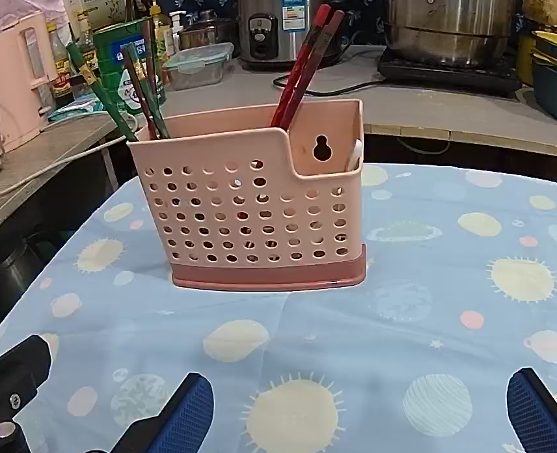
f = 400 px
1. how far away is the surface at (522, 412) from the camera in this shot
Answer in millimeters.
~79 millimeters
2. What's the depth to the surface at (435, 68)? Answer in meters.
~0.679 meters
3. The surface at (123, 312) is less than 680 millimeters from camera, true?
Yes
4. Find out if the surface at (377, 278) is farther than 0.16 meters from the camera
Yes
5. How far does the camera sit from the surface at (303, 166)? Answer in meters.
~0.352 meters
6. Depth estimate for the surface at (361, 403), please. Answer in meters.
~0.244 meters
